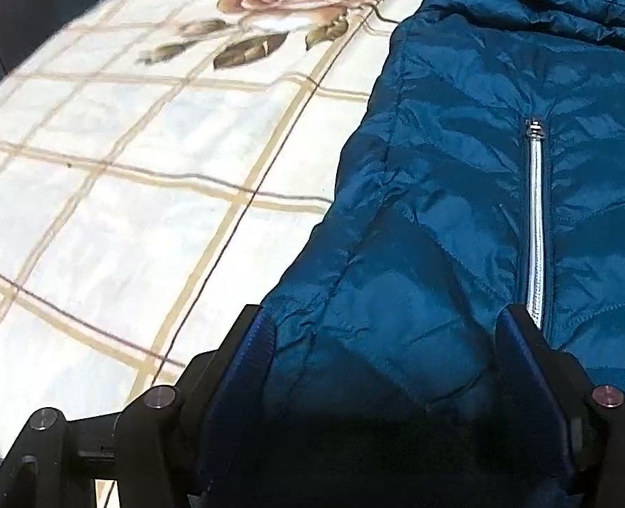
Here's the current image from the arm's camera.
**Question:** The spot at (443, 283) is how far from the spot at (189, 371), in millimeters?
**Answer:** about 88 mm

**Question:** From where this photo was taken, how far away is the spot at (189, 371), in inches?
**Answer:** about 3.8 in

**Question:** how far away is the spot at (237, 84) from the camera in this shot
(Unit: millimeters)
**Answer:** about 281 mm

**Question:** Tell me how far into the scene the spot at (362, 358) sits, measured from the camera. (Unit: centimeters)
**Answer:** about 12.4 cm

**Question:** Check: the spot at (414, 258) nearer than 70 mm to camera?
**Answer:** no

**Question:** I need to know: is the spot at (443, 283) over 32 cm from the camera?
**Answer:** no

